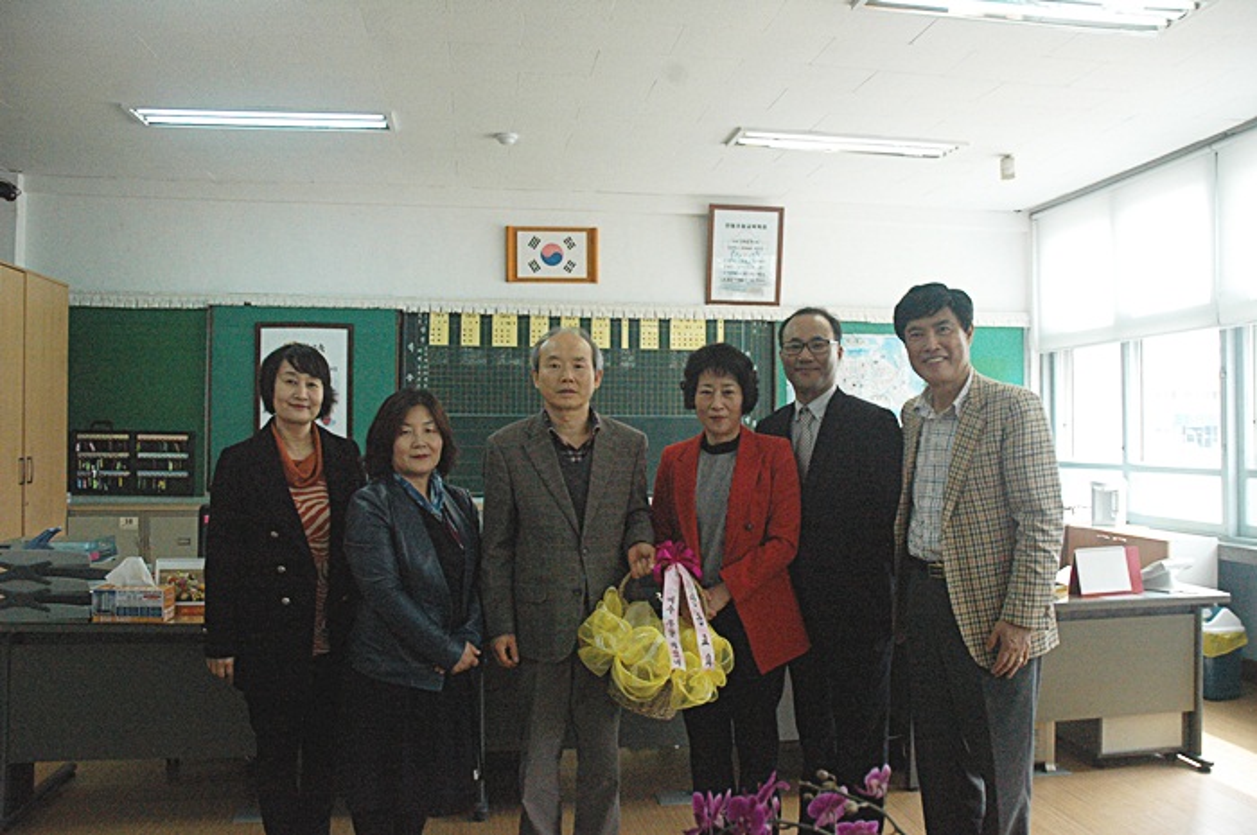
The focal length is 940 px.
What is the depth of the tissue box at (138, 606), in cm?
332.1
